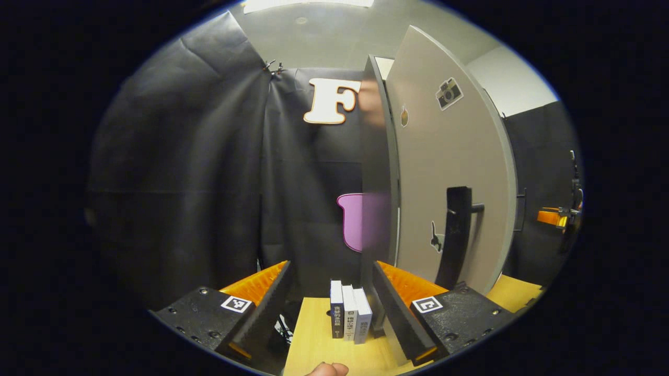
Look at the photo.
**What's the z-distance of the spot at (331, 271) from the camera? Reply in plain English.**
63.6 cm or so.

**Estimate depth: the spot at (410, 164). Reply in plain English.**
I'd say 27.5 cm.

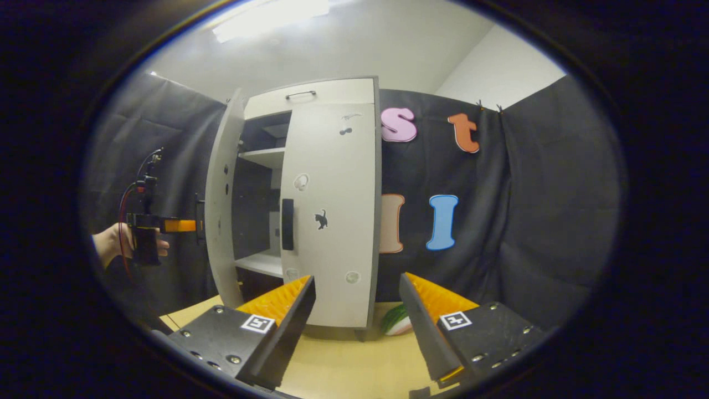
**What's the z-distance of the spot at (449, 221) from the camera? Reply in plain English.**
80.6 cm or so.

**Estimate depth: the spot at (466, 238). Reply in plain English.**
I'd say 79.8 cm.

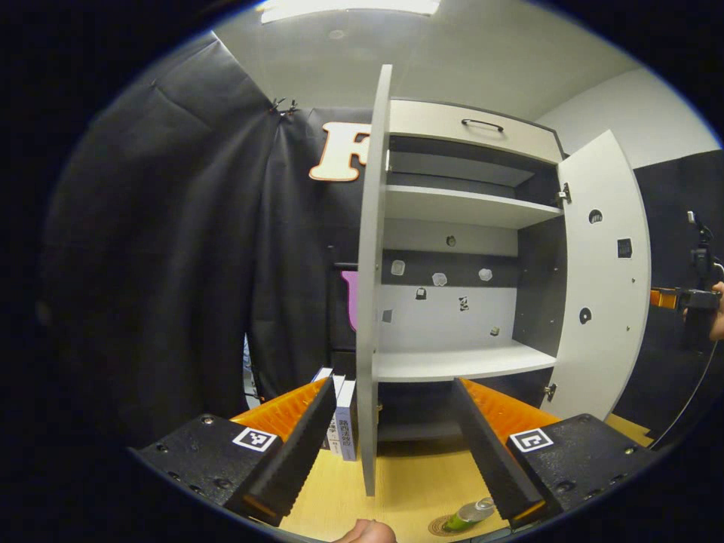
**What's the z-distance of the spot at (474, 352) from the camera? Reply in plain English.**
58.2 cm or so.

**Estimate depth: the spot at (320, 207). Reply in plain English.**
I'd say 77.3 cm.

